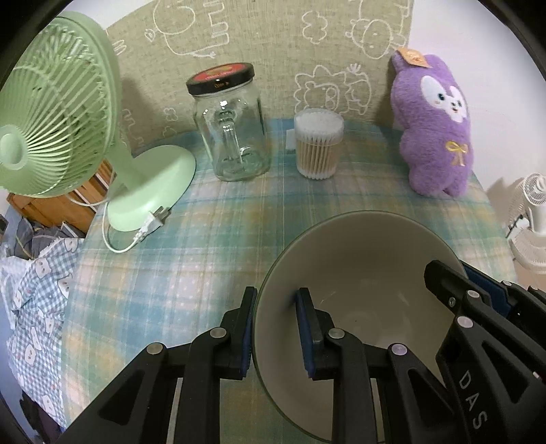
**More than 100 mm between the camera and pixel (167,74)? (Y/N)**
Y

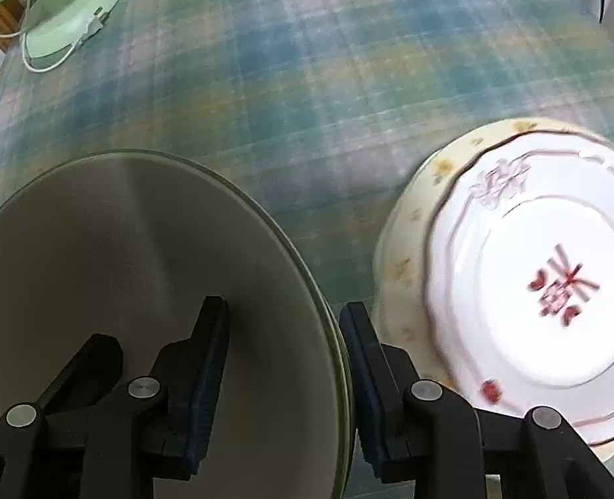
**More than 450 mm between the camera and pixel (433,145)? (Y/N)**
N

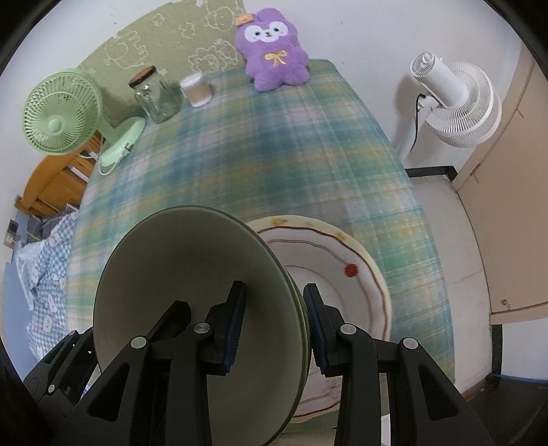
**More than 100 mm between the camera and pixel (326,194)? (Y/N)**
Y

